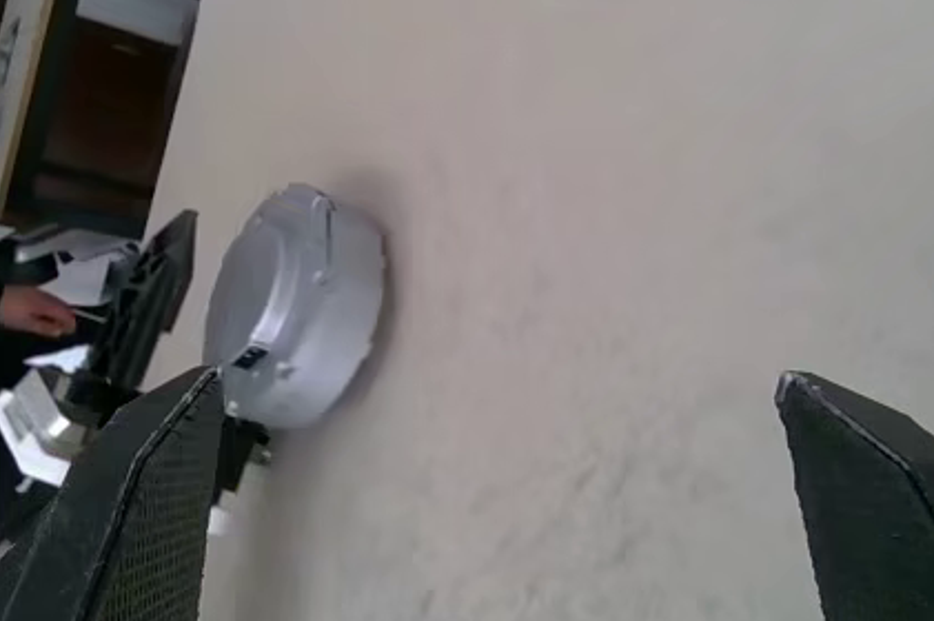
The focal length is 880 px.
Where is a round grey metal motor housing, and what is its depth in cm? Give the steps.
Position in the image: (291, 307)
Endpoints: (260, 424), (330, 197)
Span in pixels = sqrt((330 - 260)^2 + (424 - 197)^2) = 238 px
Real span ≈ 9.2 cm
Depth = focal length * real span / span in pixels = 880 * 9.2 / 238 = 34.0 cm
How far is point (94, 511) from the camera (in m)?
0.074
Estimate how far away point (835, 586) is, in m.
0.091
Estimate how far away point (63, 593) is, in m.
0.066
